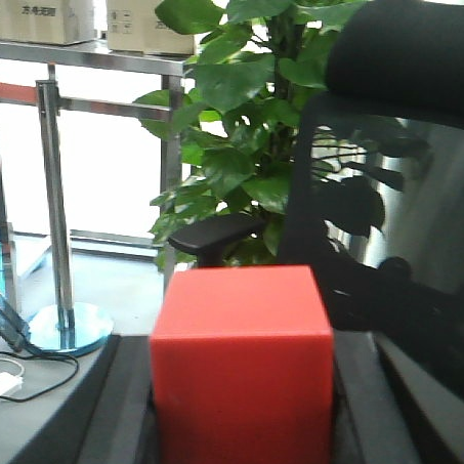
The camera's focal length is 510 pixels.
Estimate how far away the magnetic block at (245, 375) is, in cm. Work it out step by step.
True size ≈ 3.6 cm
Endpoints: (151, 377), (332, 374)
Size in pixels = √((332 − 151)² + (377 − 374)²) = 181 px
Distance from the camera = focal length × true size ÷ size in pixels = 510 × 3.6 ÷ 181 = 10.1 cm
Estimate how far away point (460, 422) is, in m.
0.080
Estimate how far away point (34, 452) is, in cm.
7.7
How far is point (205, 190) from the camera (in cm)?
148.6
